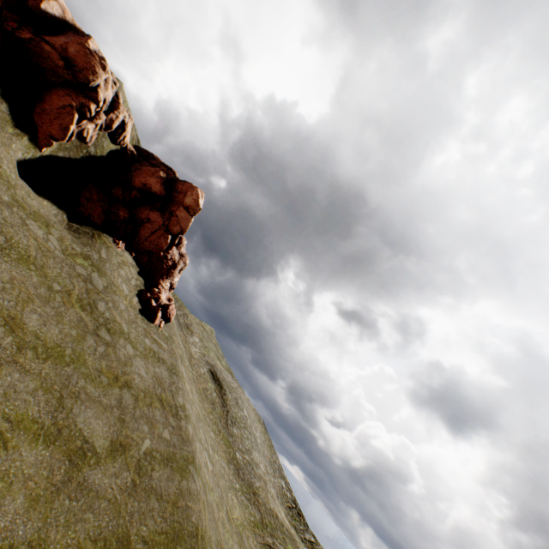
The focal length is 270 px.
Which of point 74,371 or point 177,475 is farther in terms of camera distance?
point 177,475

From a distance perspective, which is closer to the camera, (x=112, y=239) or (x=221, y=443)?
(x=112, y=239)

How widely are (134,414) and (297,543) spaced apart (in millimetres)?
26358

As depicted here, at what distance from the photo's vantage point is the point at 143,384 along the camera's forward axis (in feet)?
50.2

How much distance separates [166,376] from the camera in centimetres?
1806

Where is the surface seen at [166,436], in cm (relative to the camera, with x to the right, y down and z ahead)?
(-573, 861, 1462)

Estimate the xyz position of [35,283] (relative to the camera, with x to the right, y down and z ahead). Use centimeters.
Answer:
(-1025, 39, 1178)

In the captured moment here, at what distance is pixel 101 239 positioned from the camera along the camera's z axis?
18.6 metres

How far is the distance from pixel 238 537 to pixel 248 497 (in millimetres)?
7316

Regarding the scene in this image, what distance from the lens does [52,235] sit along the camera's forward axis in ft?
47.0

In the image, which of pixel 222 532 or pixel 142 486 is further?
pixel 222 532

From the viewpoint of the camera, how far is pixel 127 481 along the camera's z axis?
435 inches

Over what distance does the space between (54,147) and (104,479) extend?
1748 cm

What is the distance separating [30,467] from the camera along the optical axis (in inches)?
327

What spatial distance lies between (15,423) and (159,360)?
32.3 ft

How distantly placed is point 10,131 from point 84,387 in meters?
13.1

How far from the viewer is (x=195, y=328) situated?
49.9 metres

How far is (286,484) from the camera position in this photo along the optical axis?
49469 millimetres

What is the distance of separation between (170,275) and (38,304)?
13.4m

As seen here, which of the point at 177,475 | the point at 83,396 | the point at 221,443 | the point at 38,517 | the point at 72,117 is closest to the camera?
the point at 38,517

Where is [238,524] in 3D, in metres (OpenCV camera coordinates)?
(-2.86, 19.64, 21.56)

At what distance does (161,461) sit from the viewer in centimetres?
1324

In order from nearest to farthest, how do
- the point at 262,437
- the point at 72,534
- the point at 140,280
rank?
1. the point at 72,534
2. the point at 140,280
3. the point at 262,437
